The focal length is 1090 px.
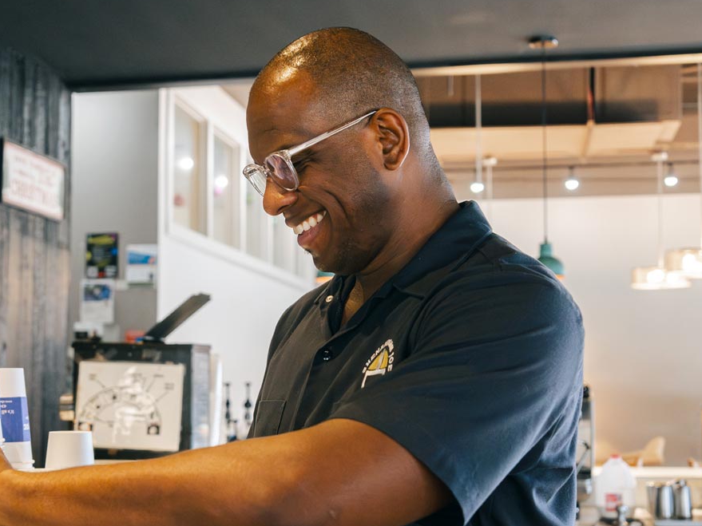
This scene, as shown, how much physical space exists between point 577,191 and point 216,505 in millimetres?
12094

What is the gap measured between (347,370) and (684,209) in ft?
39.2

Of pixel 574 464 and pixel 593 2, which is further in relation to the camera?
pixel 593 2

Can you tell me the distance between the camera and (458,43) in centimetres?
465

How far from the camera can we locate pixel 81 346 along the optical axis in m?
3.04

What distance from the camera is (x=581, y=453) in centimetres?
529

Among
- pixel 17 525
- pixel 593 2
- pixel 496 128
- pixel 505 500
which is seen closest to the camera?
pixel 17 525

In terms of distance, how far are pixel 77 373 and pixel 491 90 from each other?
20.6 feet

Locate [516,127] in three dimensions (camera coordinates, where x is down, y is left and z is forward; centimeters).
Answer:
(-107, -131, 896)

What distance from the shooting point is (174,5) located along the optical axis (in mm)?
4157

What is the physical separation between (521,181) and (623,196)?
1.21 meters

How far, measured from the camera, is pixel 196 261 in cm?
770

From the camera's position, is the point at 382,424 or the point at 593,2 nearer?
the point at 382,424

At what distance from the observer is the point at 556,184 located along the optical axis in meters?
12.6

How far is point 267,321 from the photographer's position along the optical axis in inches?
390

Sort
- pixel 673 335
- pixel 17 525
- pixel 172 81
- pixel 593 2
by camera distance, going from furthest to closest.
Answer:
pixel 673 335, pixel 172 81, pixel 593 2, pixel 17 525

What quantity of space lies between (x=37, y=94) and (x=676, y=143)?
25.2ft

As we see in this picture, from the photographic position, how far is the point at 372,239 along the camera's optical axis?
143 centimetres

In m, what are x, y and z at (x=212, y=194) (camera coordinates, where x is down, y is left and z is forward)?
(-0.51, 1.05, 8.23)

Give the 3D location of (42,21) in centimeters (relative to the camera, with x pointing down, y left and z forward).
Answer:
(-95, 122, 434)

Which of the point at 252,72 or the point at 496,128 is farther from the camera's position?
the point at 496,128

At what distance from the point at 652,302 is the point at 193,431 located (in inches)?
408

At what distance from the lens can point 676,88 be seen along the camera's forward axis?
28.6 ft
